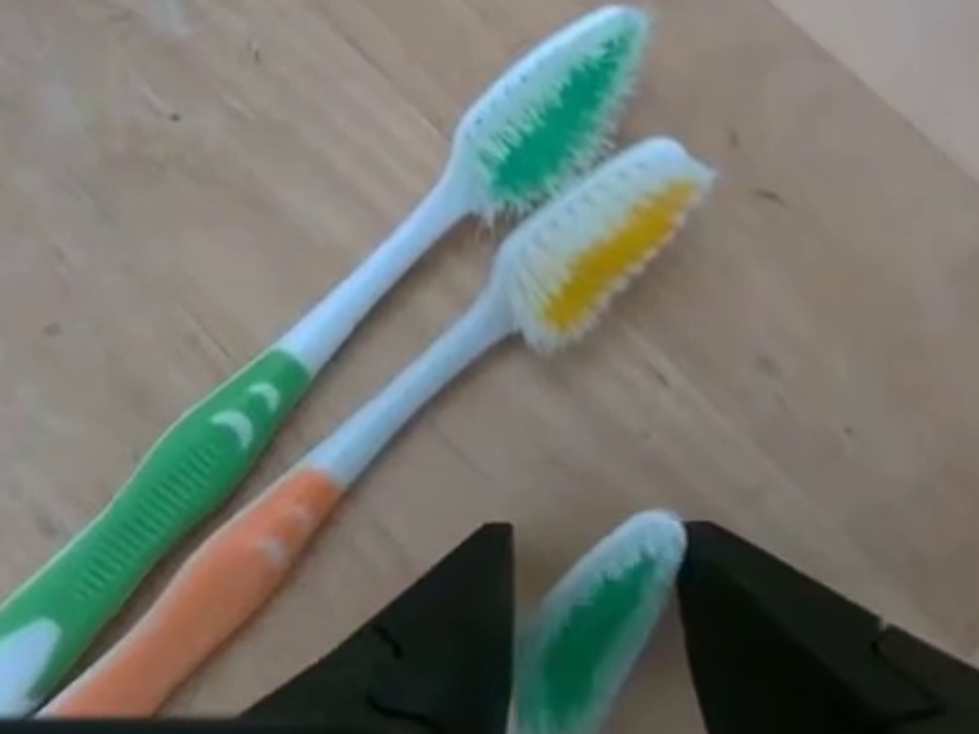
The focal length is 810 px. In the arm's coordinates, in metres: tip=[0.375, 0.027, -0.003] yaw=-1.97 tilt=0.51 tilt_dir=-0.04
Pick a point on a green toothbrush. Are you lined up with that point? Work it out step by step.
Green toothbrush: pixel (251, 422)
Where the gripper would land: (595, 553)
Offset right in the image ≈ -0.045 m
Offset up in the image ≈ 0.017 m
Image right, in the arm's axes = (cos(yaw), sin(yaw)) = (cos(-1.97), sin(-1.97)) = (-0.389, -0.921)
Image up, in the arm's axes = (-sin(yaw), cos(yaw)) = (0.921, -0.389)
Move = offset right · image right + offset up · image up = -0.045 · (-0.389, -0.921) + 0.017 · (0.921, -0.389) = (0.033, 0.035) m
Goal = tip + move = (0.375, 0.027) + (0.033, 0.035) = (0.408, 0.062) m
Length of the move = √(0.033² + 0.035²) = 0.048 m
Lined up (within 0.02 m)? 0.048 ≥ 0.02, so no
